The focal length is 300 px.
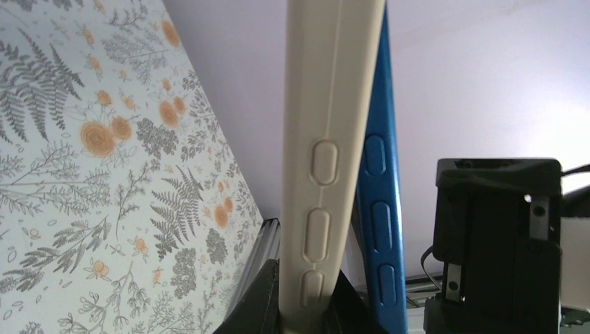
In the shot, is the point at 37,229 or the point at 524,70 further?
the point at 524,70

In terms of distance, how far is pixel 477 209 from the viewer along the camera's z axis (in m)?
0.196

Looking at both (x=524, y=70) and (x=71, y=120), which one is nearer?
(x=71, y=120)

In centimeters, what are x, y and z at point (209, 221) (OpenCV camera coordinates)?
(-14.5, 9.2, 50.0)

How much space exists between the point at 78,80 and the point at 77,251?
0.187 metres

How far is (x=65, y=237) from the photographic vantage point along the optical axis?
0.275 meters

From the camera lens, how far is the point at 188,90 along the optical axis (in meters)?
0.546

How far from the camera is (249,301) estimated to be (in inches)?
2.55

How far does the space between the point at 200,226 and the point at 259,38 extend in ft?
1.262

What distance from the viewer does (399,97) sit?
623 millimetres

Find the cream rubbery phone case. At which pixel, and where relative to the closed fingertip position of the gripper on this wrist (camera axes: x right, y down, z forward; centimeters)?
[327, 139], offset (0.3, -3.8, -5.0)

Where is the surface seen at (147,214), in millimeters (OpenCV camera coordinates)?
(-187, 61, 376)

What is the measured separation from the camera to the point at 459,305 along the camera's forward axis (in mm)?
197

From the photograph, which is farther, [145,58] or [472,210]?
[145,58]

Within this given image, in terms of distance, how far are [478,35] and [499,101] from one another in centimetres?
14.0

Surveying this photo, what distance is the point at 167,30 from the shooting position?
20.97 inches

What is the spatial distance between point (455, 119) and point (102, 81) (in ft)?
2.060

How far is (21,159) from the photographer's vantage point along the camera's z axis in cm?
25.9
